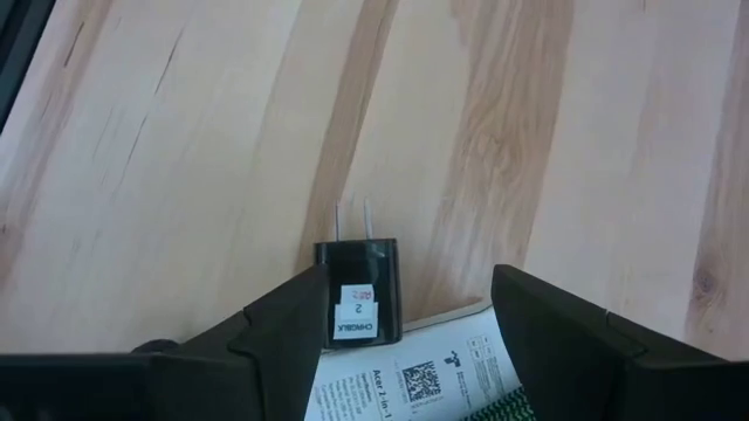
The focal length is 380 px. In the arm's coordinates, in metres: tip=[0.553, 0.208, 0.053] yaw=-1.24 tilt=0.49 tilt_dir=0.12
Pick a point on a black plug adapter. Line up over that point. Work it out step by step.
Black plug adapter: pixel (357, 294)
Going straight down, the gripper lands at: (396, 273)
Offset right in the image: about -0.014 m
Offset up in the image: about -0.007 m
Image right, in the arm's axes = (cos(yaw), sin(yaw)) = (cos(-1.24), sin(-1.24)) = (0.325, -0.946)
Image up, in the arm's axes = (-sin(yaw), cos(yaw)) = (0.946, 0.325)
Move = offset right * image right + offset up * image up = -0.014 * (0.325, -0.946) + (-0.007) * (0.946, 0.325) = (-0.011, 0.011) m
Target = tip + move = (0.553, 0.208) + (-0.011, 0.011) = (0.542, 0.219) m
Length of the move = sqrt((-0.011)^2 + 0.011^2) = 0.016 m
Lined up before the move (within 0.02 m)? 0.016 < 0.02, so yes
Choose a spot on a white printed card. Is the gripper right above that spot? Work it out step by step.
White printed card: pixel (433, 374)
Going straight down, the gripper lands at: (396, 273)
Offset right in the image: about 0.018 m
Offset up in the image: about -0.041 m
Image right, in the arm's axes = (cos(yaw), sin(yaw)) = (cos(-1.24), sin(-1.24)) = (0.325, -0.946)
Image up, in the arm's axes = (-sin(yaw), cos(yaw)) = (0.946, 0.325)
Move = offset right * image right + offset up * image up = 0.018 * (0.325, -0.946) + (-0.041) * (0.946, 0.325) = (-0.033, -0.030) m
Target = tip + move = (0.553, 0.208) + (-0.033, -0.030) = (0.520, 0.178) m
Length of the move = sqrt((-0.033)^2 + (-0.030)^2) = 0.045 m
Lined up (within 0.02 m)? 0.045 >= 0.02, so no
